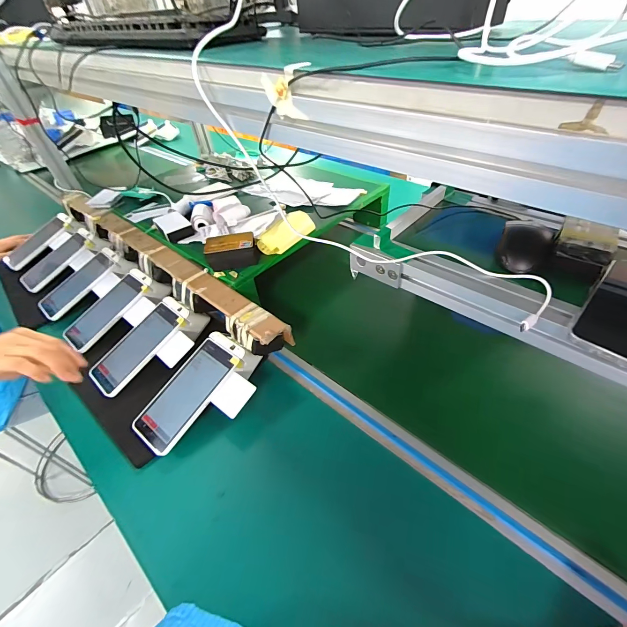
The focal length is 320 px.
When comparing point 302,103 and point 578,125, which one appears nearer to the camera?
point 578,125

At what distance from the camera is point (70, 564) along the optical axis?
3.261ft

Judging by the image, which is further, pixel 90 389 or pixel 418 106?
pixel 90 389

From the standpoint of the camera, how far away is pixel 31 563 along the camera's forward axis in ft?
3.731

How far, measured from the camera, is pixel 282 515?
426 mm

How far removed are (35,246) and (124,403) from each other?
0.620 m

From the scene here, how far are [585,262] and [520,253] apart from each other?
66 mm

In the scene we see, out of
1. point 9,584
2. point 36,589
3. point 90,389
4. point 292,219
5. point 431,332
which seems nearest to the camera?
point 90,389

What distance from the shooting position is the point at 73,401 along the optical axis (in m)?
0.537

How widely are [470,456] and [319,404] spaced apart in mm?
425

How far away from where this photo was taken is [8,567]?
1115mm

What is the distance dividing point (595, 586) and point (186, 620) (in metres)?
0.402

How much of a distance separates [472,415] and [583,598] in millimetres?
433

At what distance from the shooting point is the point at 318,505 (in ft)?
1.423

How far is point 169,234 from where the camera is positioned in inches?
27.03

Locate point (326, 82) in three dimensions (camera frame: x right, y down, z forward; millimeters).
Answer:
(11, -177, 250)

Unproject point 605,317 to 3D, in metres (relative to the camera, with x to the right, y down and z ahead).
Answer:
(0.405, 0.005, 0.420)

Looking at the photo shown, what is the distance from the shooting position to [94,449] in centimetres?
49.8

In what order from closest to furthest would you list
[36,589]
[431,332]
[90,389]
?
[90,389] → [431,332] → [36,589]

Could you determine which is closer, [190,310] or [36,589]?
[190,310]

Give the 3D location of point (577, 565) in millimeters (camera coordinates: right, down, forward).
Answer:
(291, 277, 328)

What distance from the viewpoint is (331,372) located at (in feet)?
2.823

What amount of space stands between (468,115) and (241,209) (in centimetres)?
60.1
